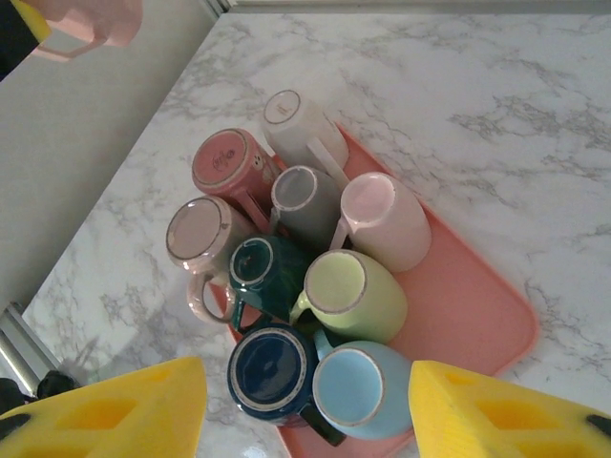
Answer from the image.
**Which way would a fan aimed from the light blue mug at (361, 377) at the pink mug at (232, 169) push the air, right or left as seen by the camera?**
left

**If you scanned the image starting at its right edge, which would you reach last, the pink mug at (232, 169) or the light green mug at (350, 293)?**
the pink mug

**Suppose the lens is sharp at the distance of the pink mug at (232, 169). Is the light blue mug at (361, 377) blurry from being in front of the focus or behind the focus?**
in front of the focus

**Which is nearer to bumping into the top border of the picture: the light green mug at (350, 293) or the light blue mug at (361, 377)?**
the light green mug

